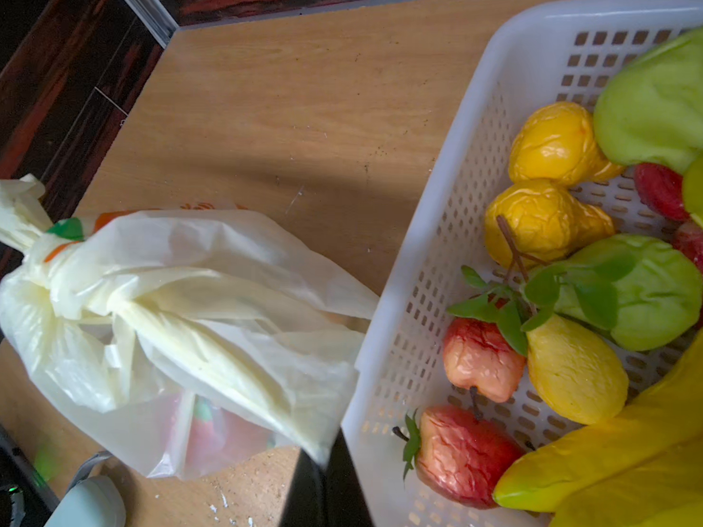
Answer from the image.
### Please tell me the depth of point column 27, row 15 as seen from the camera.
Approximately 47.4 centimeters.

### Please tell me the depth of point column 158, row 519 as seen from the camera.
Approximately 30.8 centimeters.

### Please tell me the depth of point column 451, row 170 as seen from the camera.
Approximately 21.4 centimeters.

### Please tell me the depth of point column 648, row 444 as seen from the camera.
Approximately 19.1 centimeters.

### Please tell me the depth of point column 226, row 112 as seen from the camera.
Approximately 48.2 centimeters.

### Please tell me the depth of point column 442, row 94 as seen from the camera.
Approximately 36.5 centimeters.

